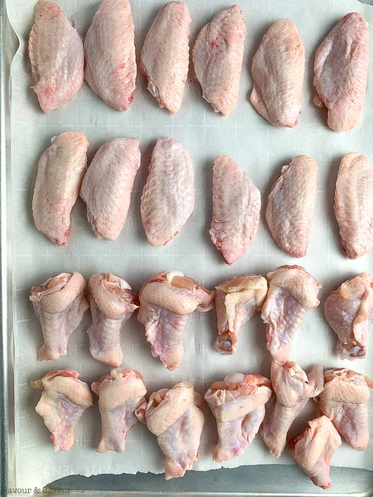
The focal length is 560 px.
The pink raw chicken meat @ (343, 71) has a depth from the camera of 0.447 m.
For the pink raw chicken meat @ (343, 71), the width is 0.042 m.
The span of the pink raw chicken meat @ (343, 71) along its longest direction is 0.093 m.
